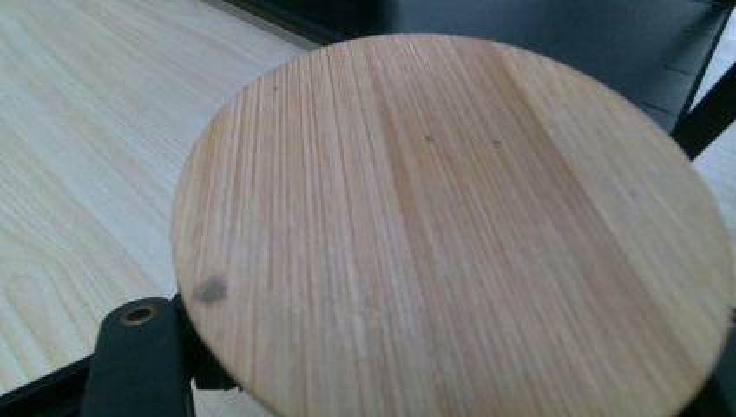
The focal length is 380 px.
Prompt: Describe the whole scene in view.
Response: A round, light brown wooden disc with straight grain fills most of the view, with a grey smudge near its left edge. Behind it is a pale wood-grain surface, with a dark, flat object at the top. Black parts, probably the gripper's, show at the lower left and along the right side.

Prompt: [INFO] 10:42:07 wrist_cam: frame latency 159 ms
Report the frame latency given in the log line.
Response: The frame latency is 159 ms.

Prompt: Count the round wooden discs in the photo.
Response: One

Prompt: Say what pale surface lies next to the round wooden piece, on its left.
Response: A pale wood-grain surface

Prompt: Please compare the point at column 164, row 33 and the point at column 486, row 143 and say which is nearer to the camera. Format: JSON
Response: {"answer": "point at column 486, row 143"}

